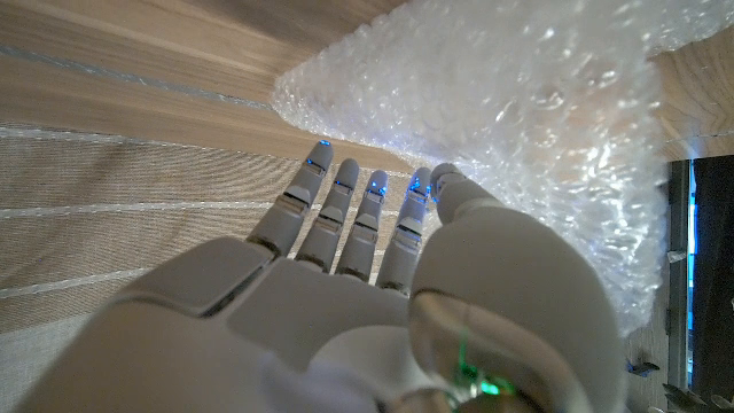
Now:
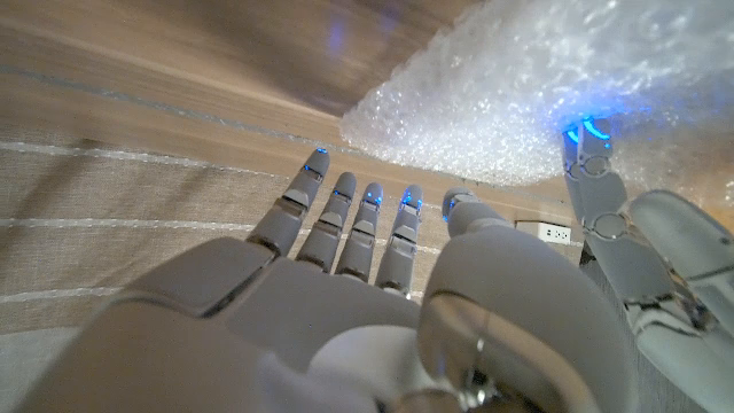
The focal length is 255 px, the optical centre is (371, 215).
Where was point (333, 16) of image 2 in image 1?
out of view
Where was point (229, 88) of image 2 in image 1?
[150, 41]
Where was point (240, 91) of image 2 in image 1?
[162, 44]
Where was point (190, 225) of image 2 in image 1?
[113, 208]
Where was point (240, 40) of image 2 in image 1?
out of view
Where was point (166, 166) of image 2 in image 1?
[69, 144]
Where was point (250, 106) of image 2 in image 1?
[175, 61]
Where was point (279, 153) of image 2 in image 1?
[210, 118]
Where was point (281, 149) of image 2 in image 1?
[212, 113]
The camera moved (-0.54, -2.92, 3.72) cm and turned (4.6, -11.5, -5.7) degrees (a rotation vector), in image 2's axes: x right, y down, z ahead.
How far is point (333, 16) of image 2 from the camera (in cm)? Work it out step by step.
Same point in image 1: out of view, so can't triangulate
Depth ≈ 10.6 cm
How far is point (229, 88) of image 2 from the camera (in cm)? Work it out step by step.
Same point in image 1: (150, 41)
Lens distortion: small, but non-square pixels can throw off triangulation
Depth ≈ 18.4 cm
